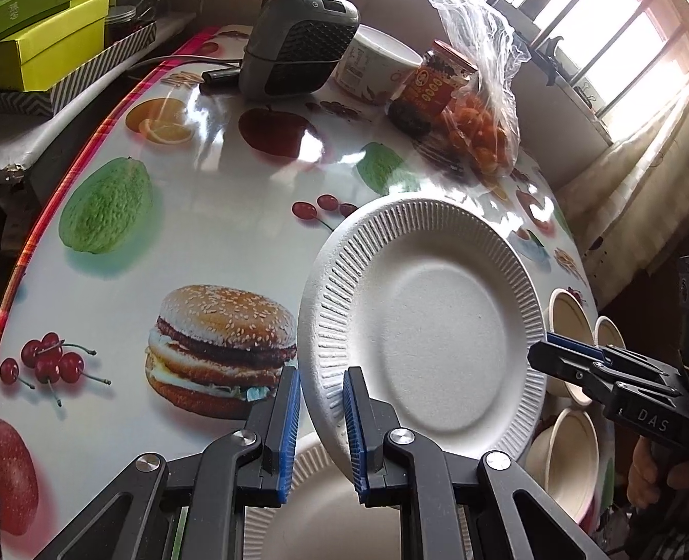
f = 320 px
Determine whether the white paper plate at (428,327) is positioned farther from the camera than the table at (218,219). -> No
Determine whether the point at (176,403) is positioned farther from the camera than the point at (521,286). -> No
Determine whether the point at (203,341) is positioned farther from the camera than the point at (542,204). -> No
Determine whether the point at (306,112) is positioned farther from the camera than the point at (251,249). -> Yes
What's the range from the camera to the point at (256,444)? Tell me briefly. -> It's 2.9in away.
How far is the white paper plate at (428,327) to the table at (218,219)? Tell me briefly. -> Close to 6.4in.
